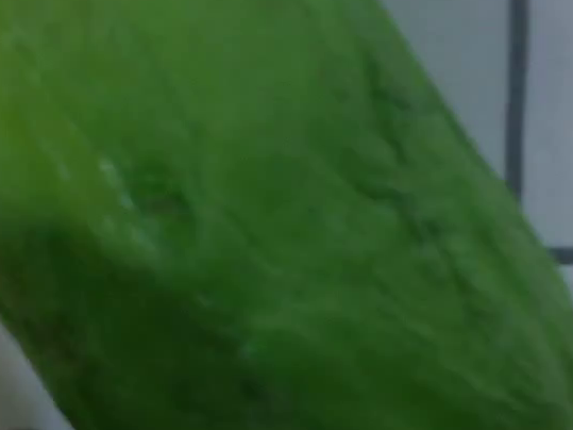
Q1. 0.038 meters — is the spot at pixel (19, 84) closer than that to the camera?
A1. No

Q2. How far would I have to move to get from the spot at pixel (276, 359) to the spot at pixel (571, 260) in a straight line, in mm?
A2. I'd say 57 millimeters.

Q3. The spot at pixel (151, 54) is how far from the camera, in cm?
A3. Roughly 9.4 centimeters.

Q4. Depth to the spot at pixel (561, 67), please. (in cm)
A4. Close to 13.2 centimeters.

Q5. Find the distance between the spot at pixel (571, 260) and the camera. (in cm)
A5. That's 13.5 centimeters.

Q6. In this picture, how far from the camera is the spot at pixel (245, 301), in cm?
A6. 9.5 centimeters, roughly.

